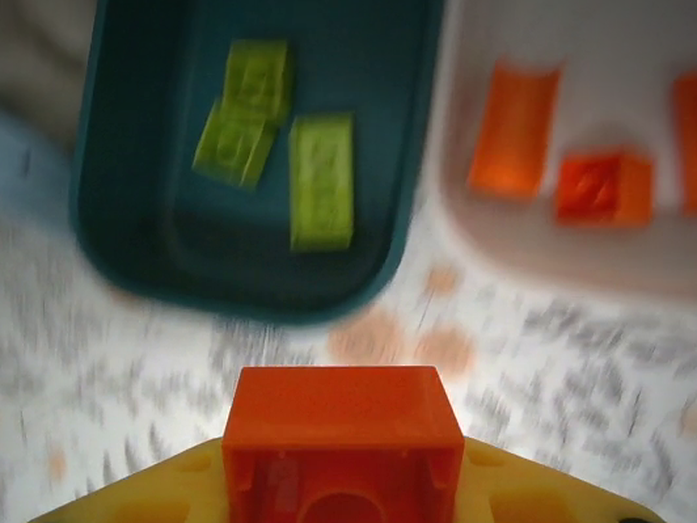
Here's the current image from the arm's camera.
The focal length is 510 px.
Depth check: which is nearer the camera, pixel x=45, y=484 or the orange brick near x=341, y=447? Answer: The orange brick near x=341, y=447
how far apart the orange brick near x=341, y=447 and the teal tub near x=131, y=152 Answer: About 24.8 cm
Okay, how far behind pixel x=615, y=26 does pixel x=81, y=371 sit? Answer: About 5.3 cm
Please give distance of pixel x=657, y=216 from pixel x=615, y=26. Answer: About 9.7 cm
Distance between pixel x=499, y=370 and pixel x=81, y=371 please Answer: About 24.8 cm
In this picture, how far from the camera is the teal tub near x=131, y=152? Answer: About 26.9 cm
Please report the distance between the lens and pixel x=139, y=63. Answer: About 26.5 cm
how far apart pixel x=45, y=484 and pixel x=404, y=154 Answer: About 29.9 cm
